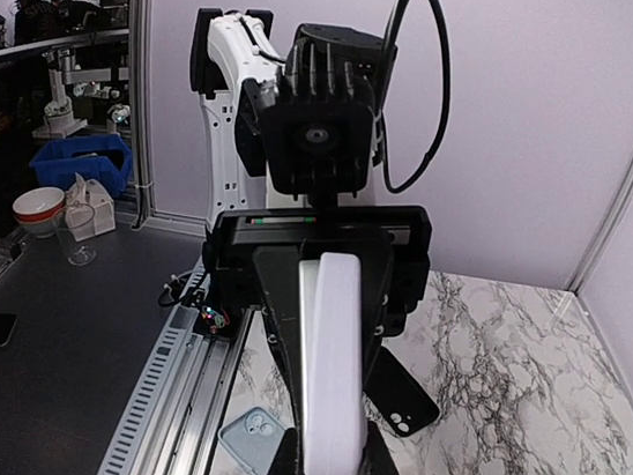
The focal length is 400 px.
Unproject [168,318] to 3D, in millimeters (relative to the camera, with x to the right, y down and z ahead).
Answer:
(-238, 128, 599)

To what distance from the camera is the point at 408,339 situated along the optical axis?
2.073 ft

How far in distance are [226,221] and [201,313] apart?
0.464 metres

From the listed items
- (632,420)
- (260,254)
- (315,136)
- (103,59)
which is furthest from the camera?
(103,59)

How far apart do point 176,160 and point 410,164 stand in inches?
18.56

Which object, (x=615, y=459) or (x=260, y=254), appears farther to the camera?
(x=615, y=459)

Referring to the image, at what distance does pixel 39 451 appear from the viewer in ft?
1.200

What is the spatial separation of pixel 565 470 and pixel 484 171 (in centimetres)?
56.4

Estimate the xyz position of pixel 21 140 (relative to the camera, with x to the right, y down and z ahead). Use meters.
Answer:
(-2.009, -0.663, 2.145)

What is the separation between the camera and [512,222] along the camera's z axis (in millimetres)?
792

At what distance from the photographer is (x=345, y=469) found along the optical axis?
69mm

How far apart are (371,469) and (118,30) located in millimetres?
938

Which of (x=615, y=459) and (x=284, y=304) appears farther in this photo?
(x=615, y=459)

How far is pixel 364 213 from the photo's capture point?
18.2cm

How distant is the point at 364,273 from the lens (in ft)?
0.503

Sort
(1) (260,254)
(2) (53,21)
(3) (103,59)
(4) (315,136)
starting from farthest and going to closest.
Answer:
(2) (53,21)
(3) (103,59)
(1) (260,254)
(4) (315,136)

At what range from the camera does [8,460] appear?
339mm

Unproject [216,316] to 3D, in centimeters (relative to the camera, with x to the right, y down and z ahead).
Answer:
(-14.4, 11.3, 55.6)

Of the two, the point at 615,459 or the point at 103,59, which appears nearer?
the point at 615,459

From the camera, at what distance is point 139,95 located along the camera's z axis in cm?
68.8

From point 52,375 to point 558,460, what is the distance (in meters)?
0.745

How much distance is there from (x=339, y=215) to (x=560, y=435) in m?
0.569

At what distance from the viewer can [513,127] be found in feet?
2.254
